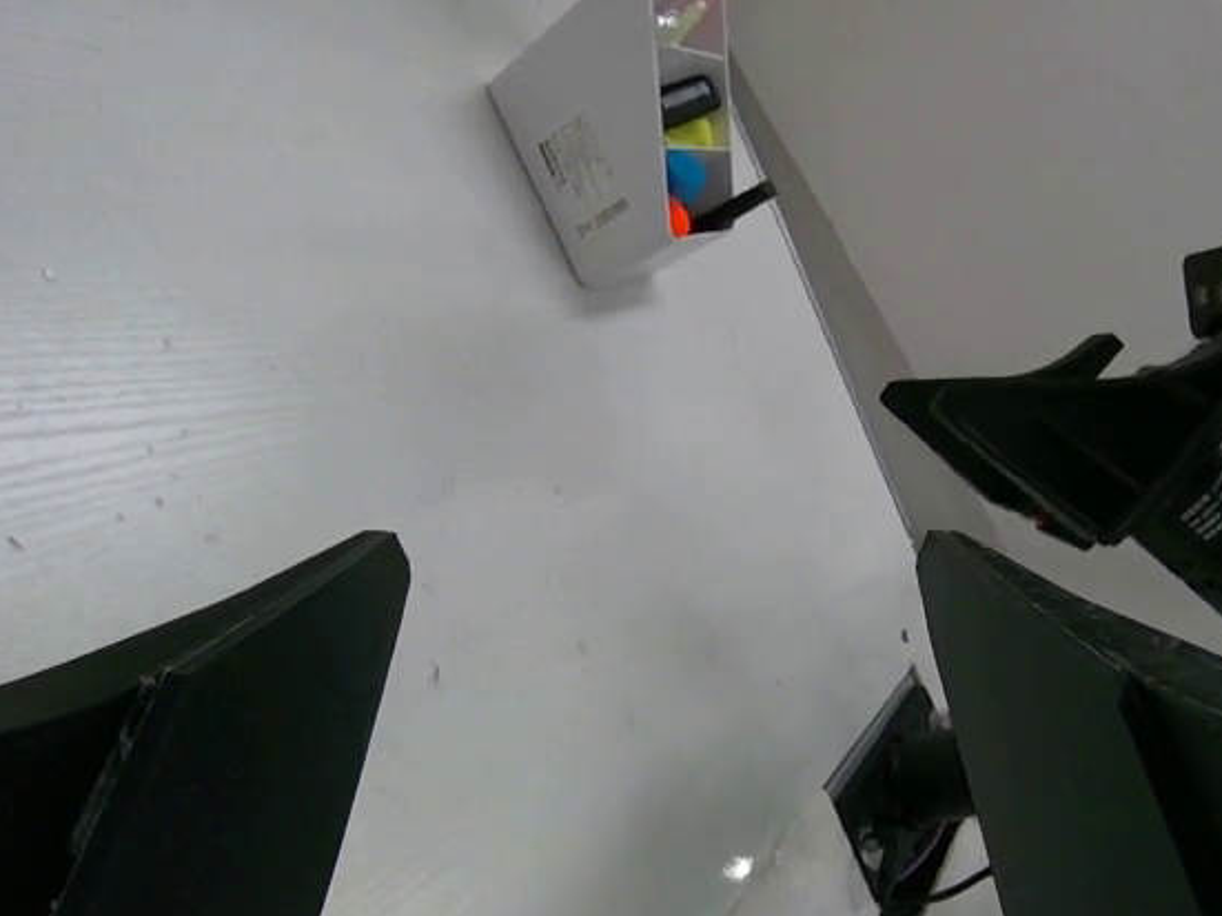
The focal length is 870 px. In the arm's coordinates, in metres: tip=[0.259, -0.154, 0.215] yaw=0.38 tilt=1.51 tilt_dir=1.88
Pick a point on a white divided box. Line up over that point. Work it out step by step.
White divided box: at (577, 98)
Spot straight below the gripper: (133, 754)
Error right in the picture ≈ 0.093 m
Error up in the picture ≈ 0.378 m
Picture right, in the arm's axes = (cos(yaw), sin(yaw)) = (cos(0.38), sin(0.38)) = (0.929, 0.371)
Picture up, in the arm's axes = (-sin(yaw), cos(yaw)) = (-0.371, 0.929)
Move = error right × picture right + error up × picture up = 0.093 × (0.929, 0.371) + 0.378 × (-0.371, 0.929) = (-0.054, 0.386) m
New position = tip + move = (0.259, -0.154) + (-0.054, 0.386) = (0.205, 0.232) m
Length of the move = √((-0.054)² + 0.386²) = 0.390 m
Lined up to begin with (within 0.02 m)? 0.390 ≥ 0.02, so no
